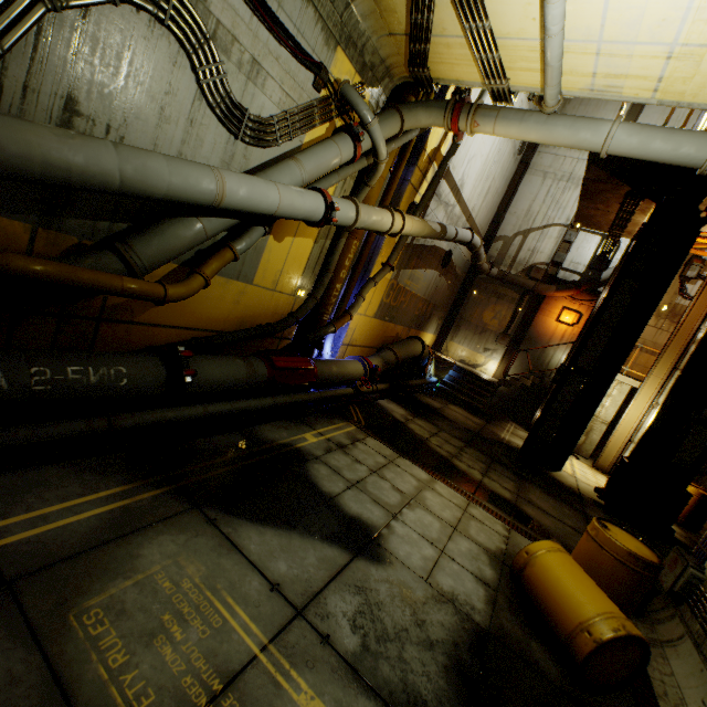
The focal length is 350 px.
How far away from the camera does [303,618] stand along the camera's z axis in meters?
3.05

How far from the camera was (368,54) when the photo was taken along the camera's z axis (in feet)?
22.3

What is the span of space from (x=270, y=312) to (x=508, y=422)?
11666 mm

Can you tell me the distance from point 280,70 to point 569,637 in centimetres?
827

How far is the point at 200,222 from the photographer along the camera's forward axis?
4832 mm

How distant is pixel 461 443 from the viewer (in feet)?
31.2

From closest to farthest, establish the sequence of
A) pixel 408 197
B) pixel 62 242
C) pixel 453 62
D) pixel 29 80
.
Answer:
1. pixel 29 80
2. pixel 62 242
3. pixel 453 62
4. pixel 408 197

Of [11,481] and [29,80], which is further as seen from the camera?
[29,80]

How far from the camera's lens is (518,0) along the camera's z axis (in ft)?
15.9

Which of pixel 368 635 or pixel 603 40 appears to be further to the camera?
pixel 603 40

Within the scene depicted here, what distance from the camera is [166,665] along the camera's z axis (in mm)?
2350

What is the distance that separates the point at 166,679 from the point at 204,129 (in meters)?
6.04

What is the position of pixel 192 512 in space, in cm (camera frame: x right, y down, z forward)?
(-166, 164, 365)

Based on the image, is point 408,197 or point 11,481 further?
point 408,197

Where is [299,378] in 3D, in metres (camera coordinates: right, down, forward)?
(-1.13, 0.52, 7.43)

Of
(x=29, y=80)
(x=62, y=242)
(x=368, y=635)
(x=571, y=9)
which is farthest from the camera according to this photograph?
(x=571, y=9)

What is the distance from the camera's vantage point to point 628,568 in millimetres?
4172

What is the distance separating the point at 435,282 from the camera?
15.3 metres

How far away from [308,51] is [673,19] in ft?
16.2

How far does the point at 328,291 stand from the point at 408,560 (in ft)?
20.6

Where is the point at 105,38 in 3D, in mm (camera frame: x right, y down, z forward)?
(-2683, -3412, 3824)

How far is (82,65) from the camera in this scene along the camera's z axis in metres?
3.77

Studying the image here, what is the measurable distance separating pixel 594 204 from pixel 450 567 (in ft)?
40.7
